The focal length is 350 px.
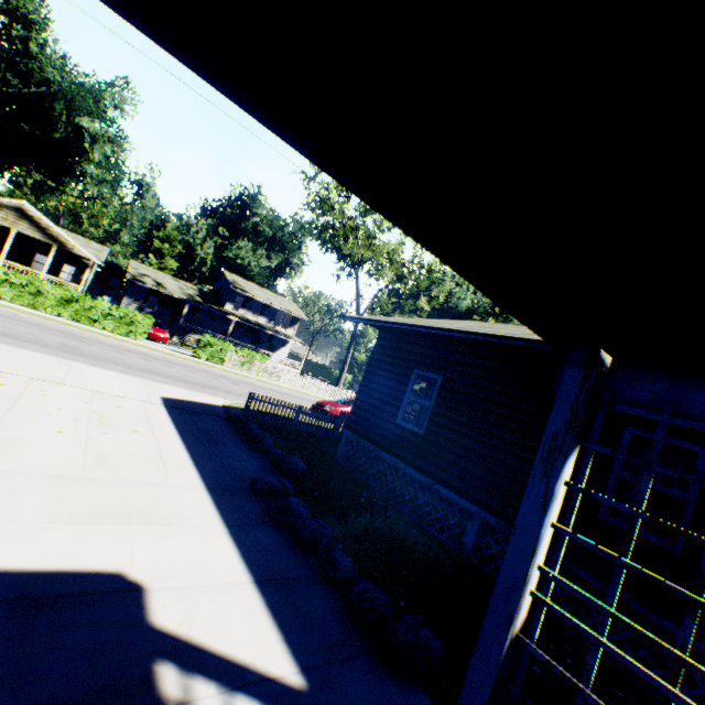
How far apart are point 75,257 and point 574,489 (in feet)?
137

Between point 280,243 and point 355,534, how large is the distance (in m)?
61.7

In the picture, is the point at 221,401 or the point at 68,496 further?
the point at 221,401

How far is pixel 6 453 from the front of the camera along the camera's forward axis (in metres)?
5.14

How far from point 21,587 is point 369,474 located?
8.96 meters

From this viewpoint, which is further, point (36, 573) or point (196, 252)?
point (196, 252)

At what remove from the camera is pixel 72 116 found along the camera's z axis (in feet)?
167

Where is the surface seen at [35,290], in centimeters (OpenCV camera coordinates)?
(-1825, -359, 2031)

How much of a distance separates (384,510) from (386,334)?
5.29 m

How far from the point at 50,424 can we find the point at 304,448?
6563 millimetres

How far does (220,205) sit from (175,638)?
71.4 meters

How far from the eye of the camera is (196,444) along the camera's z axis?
834cm

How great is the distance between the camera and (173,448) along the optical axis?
757 cm

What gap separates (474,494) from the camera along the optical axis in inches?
297

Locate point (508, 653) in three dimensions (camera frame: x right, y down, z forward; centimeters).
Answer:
(129, 249, 291)

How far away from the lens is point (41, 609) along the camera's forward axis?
118 inches

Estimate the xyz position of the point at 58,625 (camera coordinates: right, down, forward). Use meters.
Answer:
(-2.44, 2.27, 2.93)

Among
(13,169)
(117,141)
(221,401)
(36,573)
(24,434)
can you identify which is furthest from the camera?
(13,169)

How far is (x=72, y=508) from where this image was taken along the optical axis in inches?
175

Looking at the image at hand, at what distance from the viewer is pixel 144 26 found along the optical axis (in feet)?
4.15

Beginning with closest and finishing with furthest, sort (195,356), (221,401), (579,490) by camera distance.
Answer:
(579,490) → (221,401) → (195,356)

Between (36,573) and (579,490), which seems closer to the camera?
(579,490)

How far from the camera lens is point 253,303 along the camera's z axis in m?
45.5
